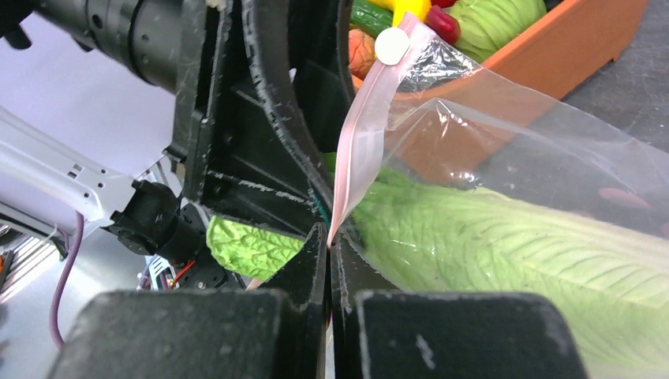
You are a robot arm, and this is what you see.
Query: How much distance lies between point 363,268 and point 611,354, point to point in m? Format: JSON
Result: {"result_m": 0.119}
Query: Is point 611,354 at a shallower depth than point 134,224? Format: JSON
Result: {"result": true}
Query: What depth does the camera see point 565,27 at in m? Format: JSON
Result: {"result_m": 0.309}
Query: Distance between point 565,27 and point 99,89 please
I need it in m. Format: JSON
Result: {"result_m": 0.728}
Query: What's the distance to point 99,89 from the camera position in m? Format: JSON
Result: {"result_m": 0.633}
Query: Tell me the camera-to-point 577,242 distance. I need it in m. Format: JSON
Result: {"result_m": 0.143}
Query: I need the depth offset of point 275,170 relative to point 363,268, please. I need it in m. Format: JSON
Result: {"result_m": 0.060}
